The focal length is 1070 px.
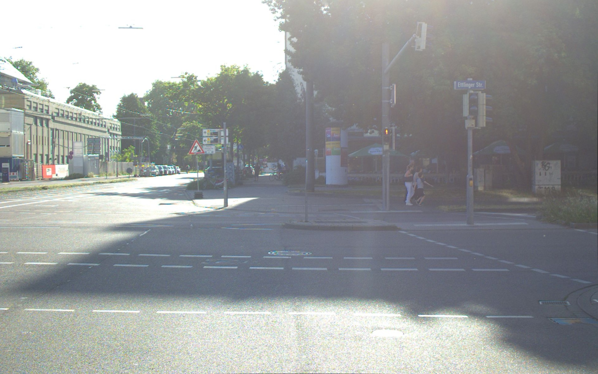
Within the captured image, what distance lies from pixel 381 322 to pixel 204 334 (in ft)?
6.50

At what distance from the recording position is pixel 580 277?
1555 cm

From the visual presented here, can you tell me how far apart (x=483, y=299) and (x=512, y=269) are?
3692 millimetres

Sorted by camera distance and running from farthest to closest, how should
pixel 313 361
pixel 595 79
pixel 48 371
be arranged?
pixel 595 79
pixel 313 361
pixel 48 371

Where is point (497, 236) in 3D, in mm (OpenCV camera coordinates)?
(4283, 1116, 22751)

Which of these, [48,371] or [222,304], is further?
[222,304]

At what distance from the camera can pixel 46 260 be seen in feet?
56.1

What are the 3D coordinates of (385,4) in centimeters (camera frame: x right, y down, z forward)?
(387, -777, 4684)

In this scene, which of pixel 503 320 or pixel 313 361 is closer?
pixel 313 361

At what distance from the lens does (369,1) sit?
156 feet

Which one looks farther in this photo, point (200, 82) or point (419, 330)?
point (200, 82)

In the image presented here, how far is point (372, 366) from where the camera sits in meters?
8.70

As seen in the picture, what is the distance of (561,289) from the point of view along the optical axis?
1427 centimetres

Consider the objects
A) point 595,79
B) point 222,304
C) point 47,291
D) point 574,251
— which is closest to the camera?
point 222,304

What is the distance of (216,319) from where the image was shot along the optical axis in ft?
36.0

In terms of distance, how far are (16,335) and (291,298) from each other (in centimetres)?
404

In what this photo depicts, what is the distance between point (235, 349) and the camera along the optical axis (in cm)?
920

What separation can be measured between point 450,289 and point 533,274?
237cm

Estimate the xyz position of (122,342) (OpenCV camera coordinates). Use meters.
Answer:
(-1.56, 1.41, 9.51)

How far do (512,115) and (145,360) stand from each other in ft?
119

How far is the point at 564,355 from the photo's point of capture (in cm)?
940

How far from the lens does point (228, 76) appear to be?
79.4m

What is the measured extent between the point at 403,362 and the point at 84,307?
431 centimetres
